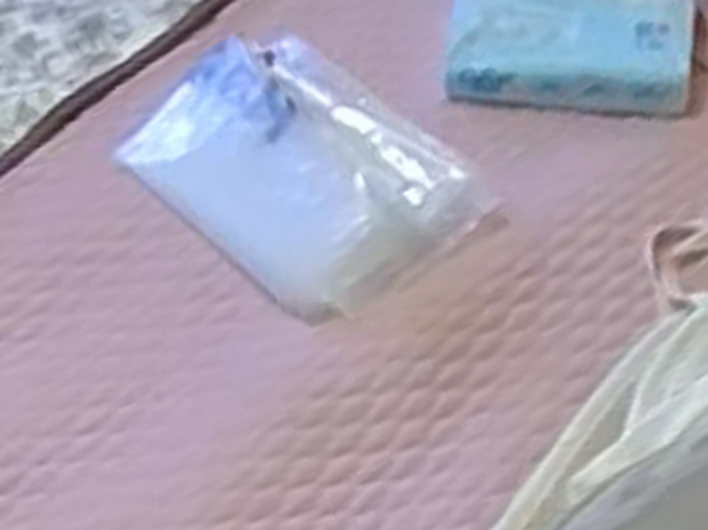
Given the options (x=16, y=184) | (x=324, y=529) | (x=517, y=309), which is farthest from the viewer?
(x=16, y=184)

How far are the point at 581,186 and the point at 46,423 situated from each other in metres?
0.301

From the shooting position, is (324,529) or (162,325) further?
(162,325)

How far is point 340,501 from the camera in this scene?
0.694 metres

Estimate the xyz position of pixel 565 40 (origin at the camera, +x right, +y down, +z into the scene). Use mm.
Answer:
(117, -124, 862)

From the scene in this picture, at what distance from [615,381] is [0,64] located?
16.06 inches

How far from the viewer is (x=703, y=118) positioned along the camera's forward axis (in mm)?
868

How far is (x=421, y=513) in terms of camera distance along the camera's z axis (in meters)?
0.688

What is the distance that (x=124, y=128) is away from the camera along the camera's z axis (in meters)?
0.855

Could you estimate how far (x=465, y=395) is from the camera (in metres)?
0.730

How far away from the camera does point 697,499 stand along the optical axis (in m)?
0.560

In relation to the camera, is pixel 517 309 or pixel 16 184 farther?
pixel 16 184

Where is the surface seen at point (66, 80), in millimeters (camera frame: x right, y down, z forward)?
(-164, -105, 901)

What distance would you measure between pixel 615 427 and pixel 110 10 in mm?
422

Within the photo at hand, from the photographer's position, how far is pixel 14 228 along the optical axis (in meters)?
0.826

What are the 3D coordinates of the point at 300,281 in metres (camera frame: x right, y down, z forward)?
(-0.027, 0.008, 0.773)

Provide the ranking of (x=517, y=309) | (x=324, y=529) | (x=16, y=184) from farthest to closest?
(x=16, y=184), (x=517, y=309), (x=324, y=529)

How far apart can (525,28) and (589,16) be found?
0.118 ft

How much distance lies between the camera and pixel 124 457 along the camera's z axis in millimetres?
722

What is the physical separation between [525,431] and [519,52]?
0.797ft

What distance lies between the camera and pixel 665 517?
1.836 feet

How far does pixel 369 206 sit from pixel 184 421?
5.37 inches
